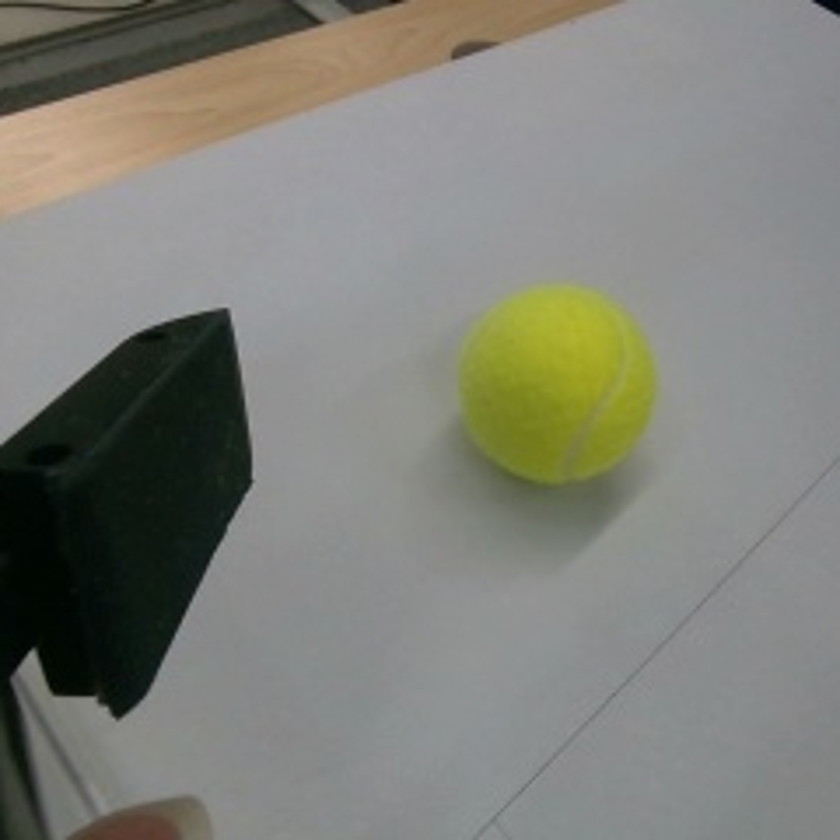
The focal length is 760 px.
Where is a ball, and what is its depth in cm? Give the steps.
Location: (558, 383)
Opposite edges: (558, 285), (558, 484)
Size in pixels = 484 - 285 = 199 px
Actual size ≈ 6.4 cm
Distance = focal length × actual size / size in pixels = 760 × 6.4 / 199 = 24.4 cm
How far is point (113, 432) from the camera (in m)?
0.071
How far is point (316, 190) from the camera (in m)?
0.346
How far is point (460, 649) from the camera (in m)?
0.224
